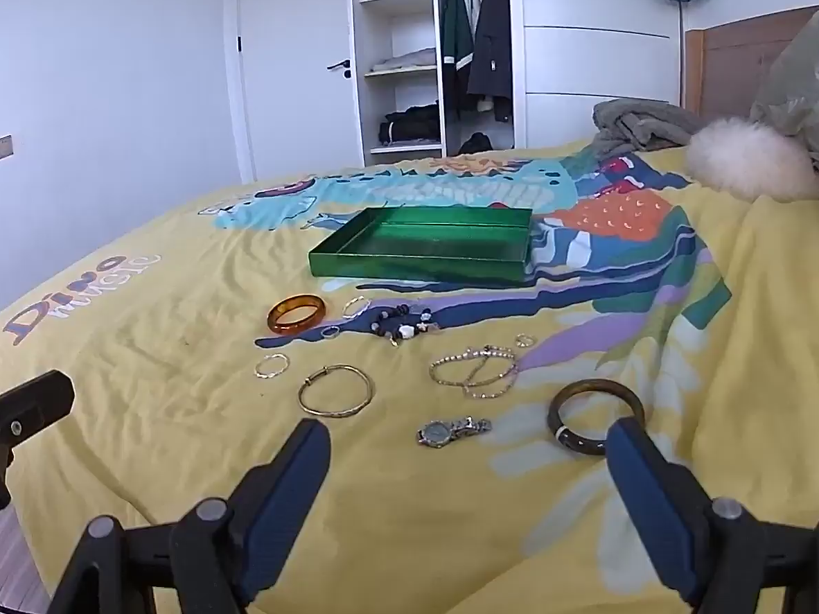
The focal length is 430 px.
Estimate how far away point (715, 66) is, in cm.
107.1
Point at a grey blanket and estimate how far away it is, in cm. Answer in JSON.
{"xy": [630, 125], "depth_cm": 92.1}
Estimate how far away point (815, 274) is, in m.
0.272
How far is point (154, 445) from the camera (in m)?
0.300
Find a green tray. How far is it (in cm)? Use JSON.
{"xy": [476, 247], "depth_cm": 64.2}
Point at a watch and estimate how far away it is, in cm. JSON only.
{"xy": [434, 434], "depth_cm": 32.0}
